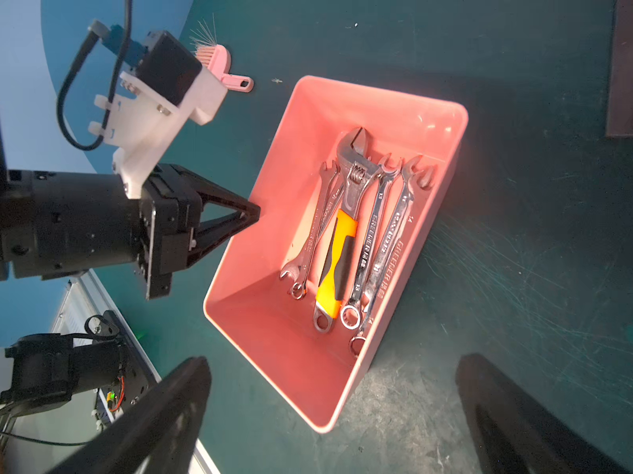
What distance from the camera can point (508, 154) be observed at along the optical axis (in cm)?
22.6

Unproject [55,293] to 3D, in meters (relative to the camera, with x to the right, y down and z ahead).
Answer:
(-0.601, 0.121, 0.638)

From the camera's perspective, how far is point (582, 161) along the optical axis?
19.9cm

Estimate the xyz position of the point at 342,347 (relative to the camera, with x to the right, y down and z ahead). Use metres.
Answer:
(0.027, 0.104, 0.272)

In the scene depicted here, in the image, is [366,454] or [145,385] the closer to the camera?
[366,454]

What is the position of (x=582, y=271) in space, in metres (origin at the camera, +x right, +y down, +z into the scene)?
(0.196, 0.024, 0.190)

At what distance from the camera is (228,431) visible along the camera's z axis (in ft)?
1.093

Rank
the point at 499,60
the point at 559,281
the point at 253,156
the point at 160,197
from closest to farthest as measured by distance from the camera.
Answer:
the point at 160,197
the point at 559,281
the point at 499,60
the point at 253,156

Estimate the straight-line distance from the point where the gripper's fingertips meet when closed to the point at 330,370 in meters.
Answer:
0.174

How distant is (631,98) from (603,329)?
0.162 m

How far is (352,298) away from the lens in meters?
0.273

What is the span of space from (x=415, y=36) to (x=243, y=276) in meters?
0.313

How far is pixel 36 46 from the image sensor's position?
0.482 metres

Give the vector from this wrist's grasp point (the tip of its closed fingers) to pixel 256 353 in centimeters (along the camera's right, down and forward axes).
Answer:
(-5.5, 4.6, 13.9)

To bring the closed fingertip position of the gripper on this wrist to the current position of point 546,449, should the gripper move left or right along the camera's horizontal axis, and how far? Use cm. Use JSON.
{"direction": "right", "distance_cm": 5.0}

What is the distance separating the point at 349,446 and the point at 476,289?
180mm

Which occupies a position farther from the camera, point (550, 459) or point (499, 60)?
point (499, 60)

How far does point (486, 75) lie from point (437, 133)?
0.325 ft

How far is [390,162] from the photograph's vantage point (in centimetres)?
27.7

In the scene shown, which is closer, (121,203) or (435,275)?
(121,203)

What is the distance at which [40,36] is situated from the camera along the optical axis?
0.481m

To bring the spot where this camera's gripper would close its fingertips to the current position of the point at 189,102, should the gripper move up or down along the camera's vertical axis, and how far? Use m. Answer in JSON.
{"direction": "up", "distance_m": 0.128}

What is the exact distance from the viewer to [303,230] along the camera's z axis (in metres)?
0.315

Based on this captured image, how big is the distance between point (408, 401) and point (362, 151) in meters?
0.230

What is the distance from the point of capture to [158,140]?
0.568 feet

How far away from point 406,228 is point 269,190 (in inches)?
5.47

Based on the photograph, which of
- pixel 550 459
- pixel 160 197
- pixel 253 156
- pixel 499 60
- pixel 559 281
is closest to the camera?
pixel 550 459
